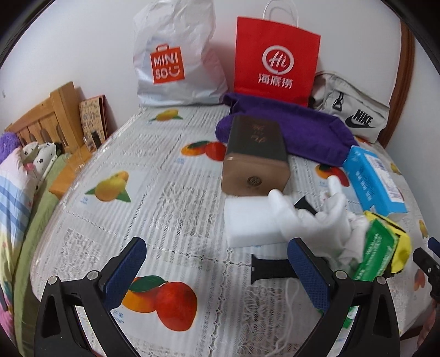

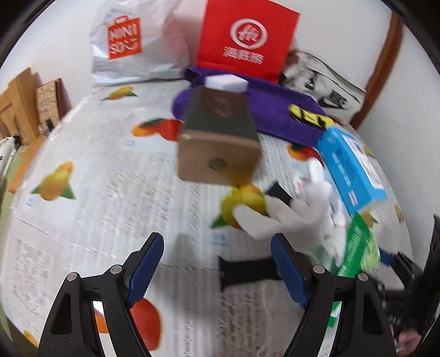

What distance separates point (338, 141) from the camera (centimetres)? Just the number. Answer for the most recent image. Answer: 22.4
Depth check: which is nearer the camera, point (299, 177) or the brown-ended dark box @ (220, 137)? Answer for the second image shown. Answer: brown-ended dark box @ (220, 137)
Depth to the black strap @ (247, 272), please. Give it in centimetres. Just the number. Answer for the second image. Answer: 14.1
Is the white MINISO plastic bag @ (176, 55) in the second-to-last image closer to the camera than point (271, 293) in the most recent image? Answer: No
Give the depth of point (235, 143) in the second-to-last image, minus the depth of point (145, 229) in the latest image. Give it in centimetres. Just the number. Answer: 5.8
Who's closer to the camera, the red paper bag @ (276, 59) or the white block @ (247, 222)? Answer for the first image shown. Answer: white block
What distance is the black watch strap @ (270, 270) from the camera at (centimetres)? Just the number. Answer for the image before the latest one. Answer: 16.1
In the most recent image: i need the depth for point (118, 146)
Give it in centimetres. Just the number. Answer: 19.5
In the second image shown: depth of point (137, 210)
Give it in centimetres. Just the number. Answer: 15.4
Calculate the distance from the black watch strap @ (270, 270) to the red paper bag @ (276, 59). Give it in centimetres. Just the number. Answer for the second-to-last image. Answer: 47.3
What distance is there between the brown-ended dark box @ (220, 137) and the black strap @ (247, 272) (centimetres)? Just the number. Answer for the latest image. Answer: 12.4
